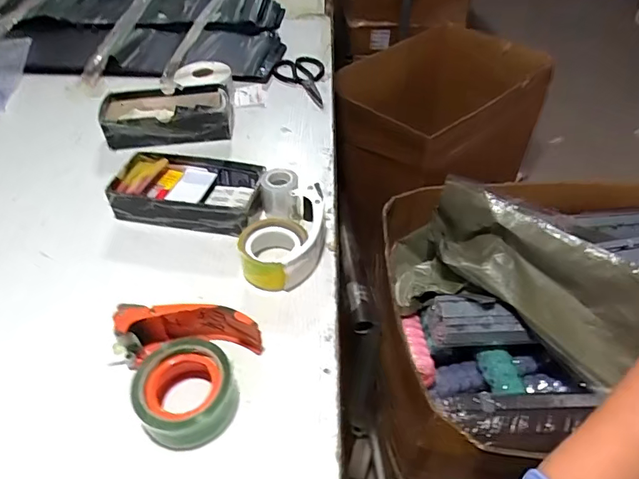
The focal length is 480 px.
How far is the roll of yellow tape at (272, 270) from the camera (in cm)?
63.3
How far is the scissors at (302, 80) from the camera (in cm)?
101.4
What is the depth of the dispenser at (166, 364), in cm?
51.1
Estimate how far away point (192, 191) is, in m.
0.70
